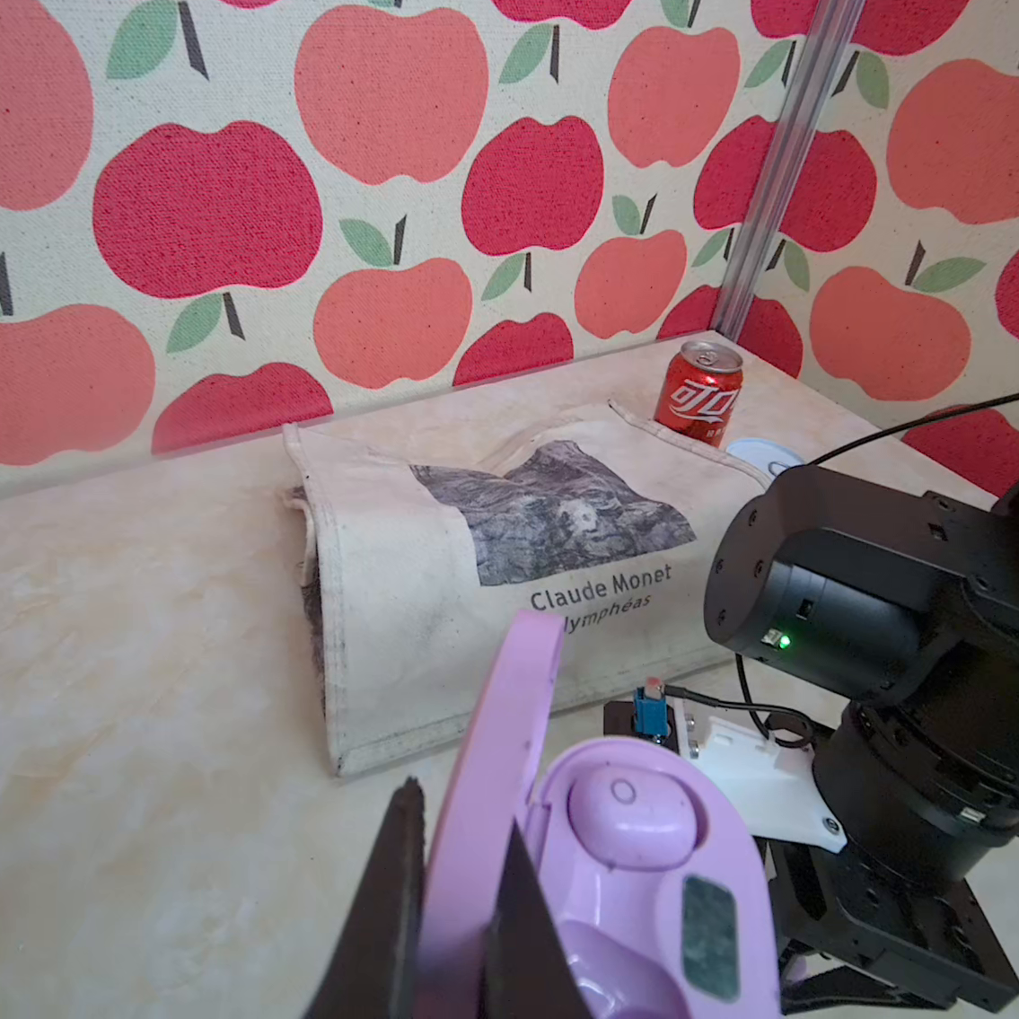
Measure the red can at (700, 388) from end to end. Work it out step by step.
Actual span ≈ 8.4 cm
Edge pixels: (684, 434), (717, 342)
Span in the image = sqrt((717 - 684)^2 + (434 - 342)^2) = 98 px
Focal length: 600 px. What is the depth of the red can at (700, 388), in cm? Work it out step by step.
Depth = focal length * actual span / span in the image = 600 * 8.4 / 98 = 51.4 cm
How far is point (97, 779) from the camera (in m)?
0.341
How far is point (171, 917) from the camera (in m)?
0.296
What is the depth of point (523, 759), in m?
0.085
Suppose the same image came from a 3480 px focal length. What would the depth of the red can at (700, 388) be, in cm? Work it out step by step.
Depth = focal length * actual span / span in the image = 3480 * 8.4 / 98 = 298.3 cm
